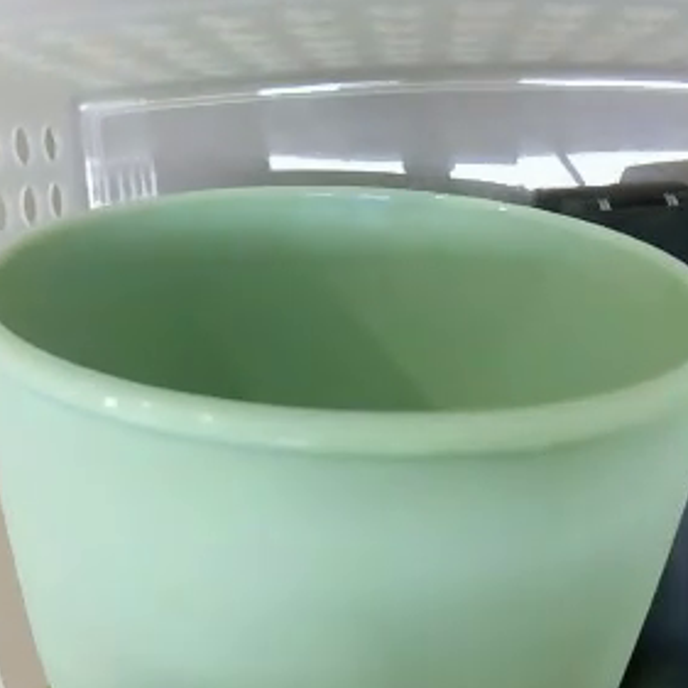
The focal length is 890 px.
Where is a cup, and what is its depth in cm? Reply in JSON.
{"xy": [346, 454], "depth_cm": 5.8}
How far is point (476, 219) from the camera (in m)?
0.11
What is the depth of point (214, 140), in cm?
18.2
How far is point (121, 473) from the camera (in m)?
0.07
